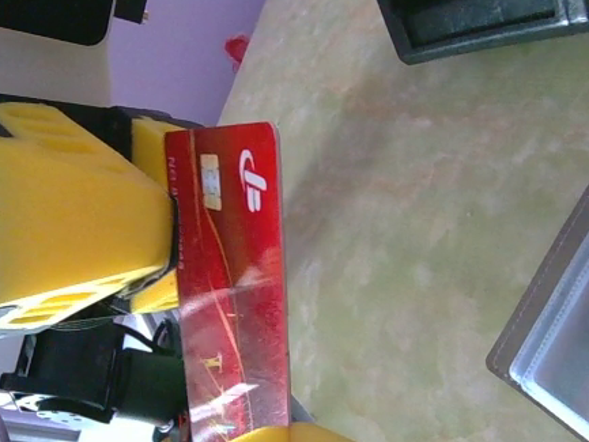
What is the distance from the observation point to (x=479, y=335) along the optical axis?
23.9 centimetres

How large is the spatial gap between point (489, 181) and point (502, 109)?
3.9 cm

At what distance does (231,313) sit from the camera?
10.5 centimetres

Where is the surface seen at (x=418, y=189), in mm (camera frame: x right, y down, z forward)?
(71, -18, 308)

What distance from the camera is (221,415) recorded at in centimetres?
11.2

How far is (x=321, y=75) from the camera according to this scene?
46.3cm

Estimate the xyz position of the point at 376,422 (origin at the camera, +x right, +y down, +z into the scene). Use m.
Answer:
(0.043, 0.106, 0.275)

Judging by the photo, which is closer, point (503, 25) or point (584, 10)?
point (584, 10)

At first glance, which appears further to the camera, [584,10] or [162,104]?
[162,104]

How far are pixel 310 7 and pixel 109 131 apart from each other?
42.1 cm

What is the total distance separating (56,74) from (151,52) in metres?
0.58

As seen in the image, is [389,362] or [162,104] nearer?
[389,362]

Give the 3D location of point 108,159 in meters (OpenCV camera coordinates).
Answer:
(-0.038, -0.013, 0.108)

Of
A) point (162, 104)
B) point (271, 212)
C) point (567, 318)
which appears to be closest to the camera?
point (271, 212)

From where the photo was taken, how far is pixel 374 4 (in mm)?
425

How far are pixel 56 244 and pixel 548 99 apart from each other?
0.758 ft

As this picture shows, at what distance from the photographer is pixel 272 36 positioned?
1.973 feet

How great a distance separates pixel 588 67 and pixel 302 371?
0.766 ft

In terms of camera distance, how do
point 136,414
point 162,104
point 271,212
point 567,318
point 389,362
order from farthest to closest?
point 162,104 > point 136,414 > point 389,362 > point 567,318 > point 271,212

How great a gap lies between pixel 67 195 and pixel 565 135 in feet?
0.71

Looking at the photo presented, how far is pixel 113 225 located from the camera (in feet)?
0.33

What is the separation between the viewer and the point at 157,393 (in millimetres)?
441

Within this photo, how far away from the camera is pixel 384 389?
27.8 centimetres
